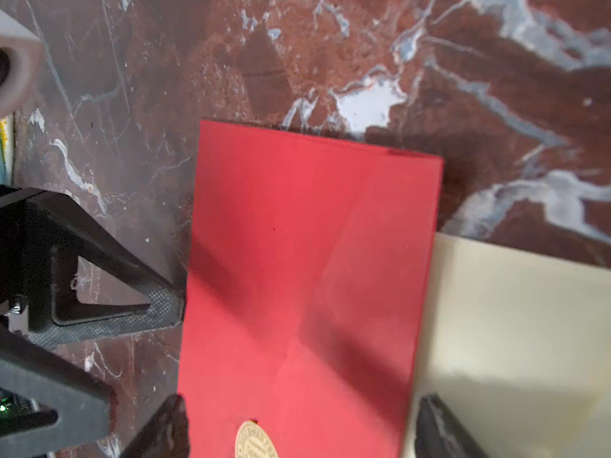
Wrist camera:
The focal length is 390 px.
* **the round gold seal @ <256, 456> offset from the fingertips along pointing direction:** 2.3 cm
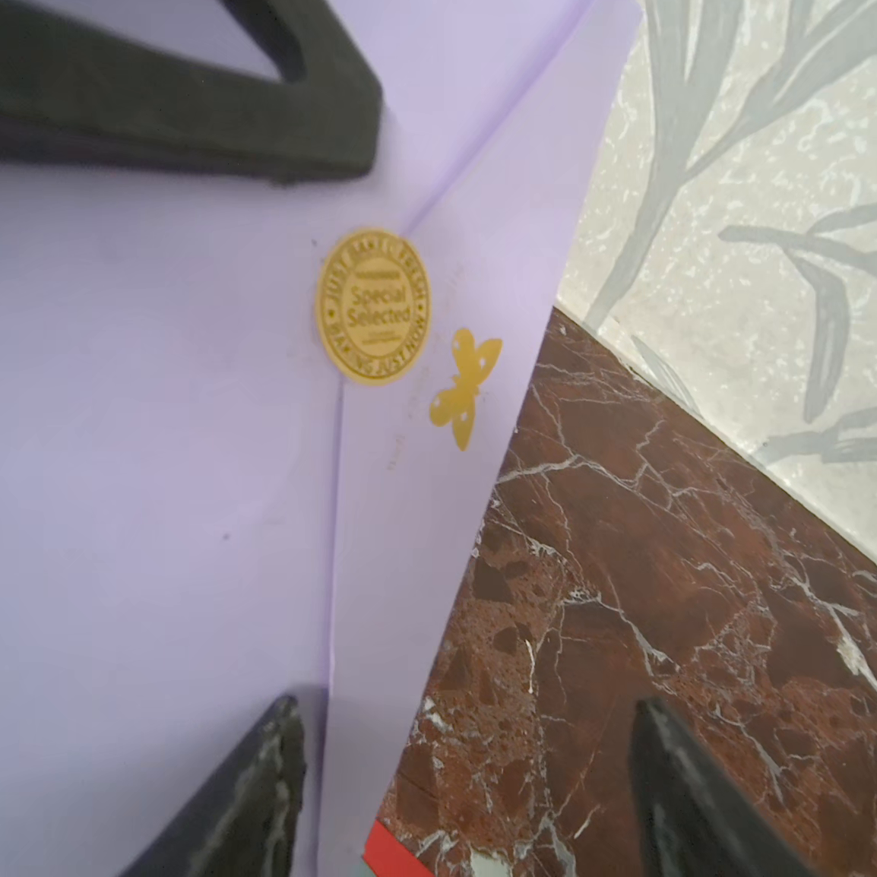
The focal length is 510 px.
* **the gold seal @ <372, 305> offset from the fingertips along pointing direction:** 2.5 cm
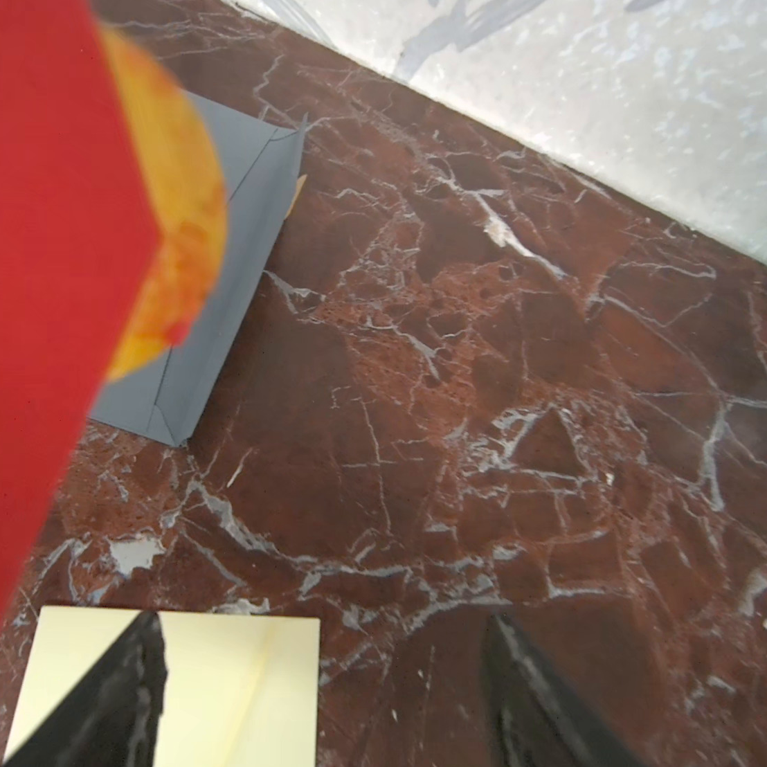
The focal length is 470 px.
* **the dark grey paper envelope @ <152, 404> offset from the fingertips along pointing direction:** 13.0 cm
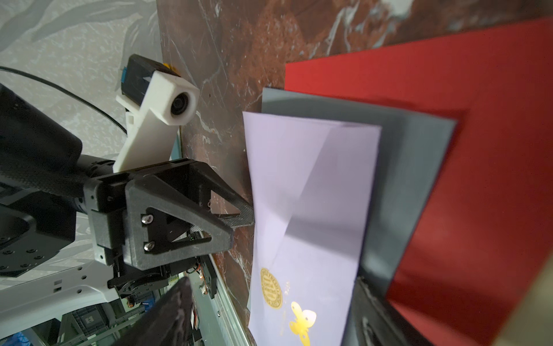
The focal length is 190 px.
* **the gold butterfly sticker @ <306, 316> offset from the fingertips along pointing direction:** 1.5 cm
